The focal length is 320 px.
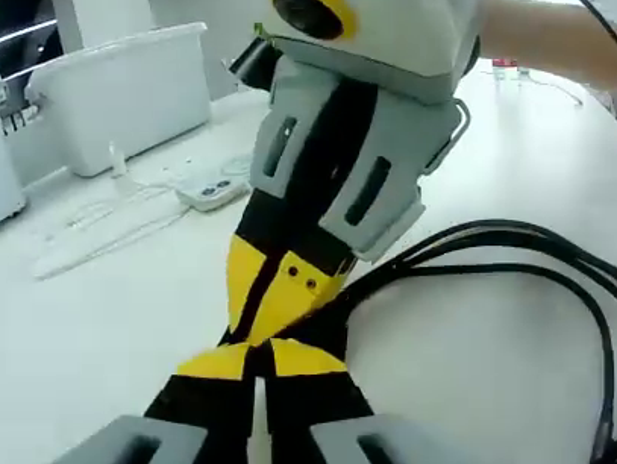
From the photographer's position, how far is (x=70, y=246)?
10.90 inches

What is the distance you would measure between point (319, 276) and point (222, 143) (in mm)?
449

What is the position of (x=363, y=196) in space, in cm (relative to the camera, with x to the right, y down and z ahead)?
(2.0, -1.3, 11.5)

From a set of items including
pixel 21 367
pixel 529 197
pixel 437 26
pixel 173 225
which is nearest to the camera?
pixel 437 26

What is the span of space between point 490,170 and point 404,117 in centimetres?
20.1

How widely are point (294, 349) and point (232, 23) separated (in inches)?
136.60

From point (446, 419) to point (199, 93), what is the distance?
738 millimetres

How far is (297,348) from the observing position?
10.6 centimetres

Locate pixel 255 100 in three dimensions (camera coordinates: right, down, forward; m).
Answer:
(-0.149, -0.380, 0.865)

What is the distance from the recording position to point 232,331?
14.1 cm

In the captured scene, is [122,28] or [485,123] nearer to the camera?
[485,123]

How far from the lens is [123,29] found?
2005 mm

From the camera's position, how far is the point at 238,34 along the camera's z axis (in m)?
2.763

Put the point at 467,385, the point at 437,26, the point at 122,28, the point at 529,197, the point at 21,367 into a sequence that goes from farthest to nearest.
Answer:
the point at 122,28 > the point at 529,197 > the point at 21,367 > the point at 467,385 > the point at 437,26

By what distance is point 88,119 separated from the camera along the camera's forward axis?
0.458 m

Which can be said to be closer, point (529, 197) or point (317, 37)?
point (317, 37)

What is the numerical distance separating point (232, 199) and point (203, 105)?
485 millimetres

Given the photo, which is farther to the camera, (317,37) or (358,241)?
(358,241)

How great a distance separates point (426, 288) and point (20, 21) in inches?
208.88

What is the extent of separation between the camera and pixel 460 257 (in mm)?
178

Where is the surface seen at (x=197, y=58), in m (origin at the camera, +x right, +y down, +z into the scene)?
(-0.242, -0.387, 0.609)

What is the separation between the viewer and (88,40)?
5.872ft

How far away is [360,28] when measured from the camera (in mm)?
71
